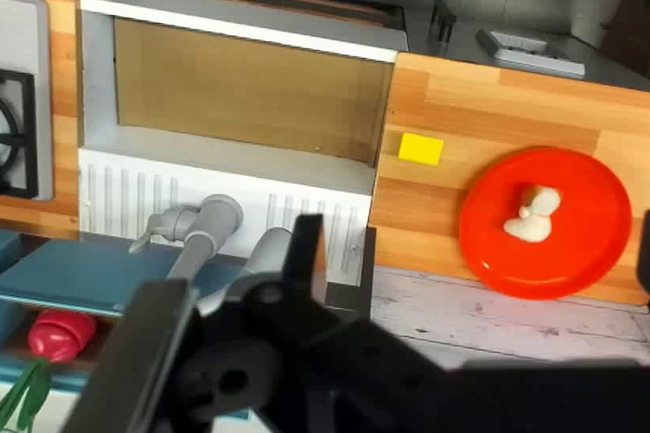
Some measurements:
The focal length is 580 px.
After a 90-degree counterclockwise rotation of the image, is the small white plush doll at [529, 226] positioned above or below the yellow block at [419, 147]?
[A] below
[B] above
B
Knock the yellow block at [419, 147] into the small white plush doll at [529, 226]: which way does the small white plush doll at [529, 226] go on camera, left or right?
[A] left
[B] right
B
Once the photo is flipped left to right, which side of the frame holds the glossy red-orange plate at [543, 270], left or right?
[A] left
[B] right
A
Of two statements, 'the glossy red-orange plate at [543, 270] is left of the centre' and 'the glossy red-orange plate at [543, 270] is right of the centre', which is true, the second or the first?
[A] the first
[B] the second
B
